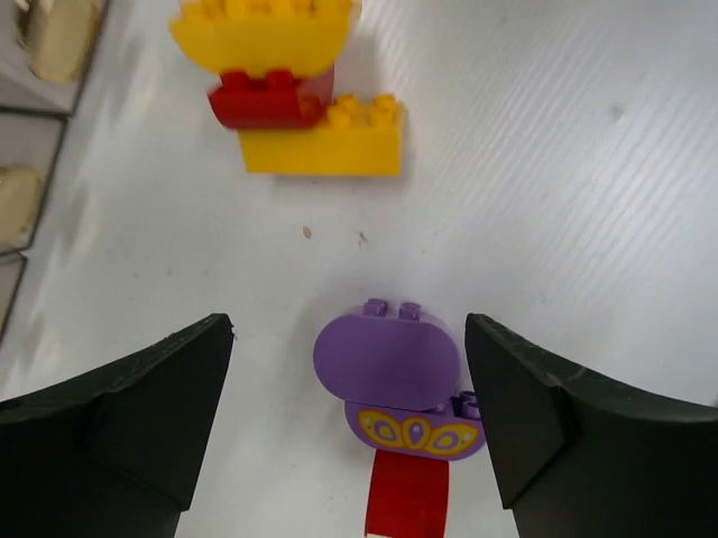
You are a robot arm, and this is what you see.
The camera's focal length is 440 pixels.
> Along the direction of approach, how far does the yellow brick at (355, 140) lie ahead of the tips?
0.07 metres
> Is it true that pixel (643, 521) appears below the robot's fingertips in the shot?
yes
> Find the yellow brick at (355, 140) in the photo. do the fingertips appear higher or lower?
lower
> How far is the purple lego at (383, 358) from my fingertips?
0.04 metres
